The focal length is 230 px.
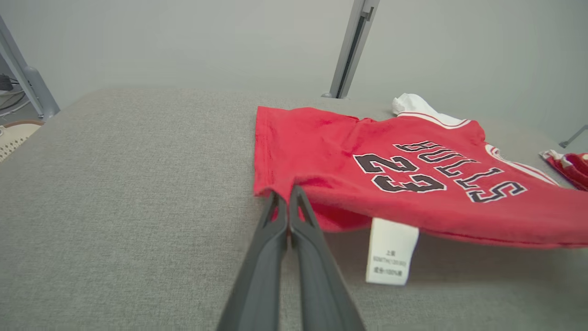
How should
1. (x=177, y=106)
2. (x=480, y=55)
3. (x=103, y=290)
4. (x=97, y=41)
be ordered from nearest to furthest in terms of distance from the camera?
(x=103, y=290) < (x=177, y=106) < (x=97, y=41) < (x=480, y=55)

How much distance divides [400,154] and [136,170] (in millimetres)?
346

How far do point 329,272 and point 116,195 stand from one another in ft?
0.84

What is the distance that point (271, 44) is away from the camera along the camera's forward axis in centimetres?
66.9

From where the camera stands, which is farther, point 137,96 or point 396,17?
point 396,17

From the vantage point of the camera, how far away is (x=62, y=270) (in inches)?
6.93

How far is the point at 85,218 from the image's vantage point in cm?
20.7

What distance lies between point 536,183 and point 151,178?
17.39 inches

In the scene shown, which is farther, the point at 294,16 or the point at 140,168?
the point at 294,16

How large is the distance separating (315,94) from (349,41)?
0.19 metres

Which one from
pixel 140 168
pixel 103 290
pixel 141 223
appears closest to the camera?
pixel 103 290

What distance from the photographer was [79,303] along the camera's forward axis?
164 mm

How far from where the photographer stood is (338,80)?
762 mm

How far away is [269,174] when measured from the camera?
261mm

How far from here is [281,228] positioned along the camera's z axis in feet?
0.26

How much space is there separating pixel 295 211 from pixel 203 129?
0.28 meters

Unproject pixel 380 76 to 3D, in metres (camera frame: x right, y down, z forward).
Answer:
(0.284, -0.327, 0.741)

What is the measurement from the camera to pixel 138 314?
6.54 inches

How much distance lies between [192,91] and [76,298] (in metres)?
0.36

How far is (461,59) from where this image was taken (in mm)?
711

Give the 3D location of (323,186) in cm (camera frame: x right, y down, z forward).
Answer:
(1.4, 0.6, 11.2)

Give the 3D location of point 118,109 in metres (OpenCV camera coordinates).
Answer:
(-0.277, -0.102, 0.343)
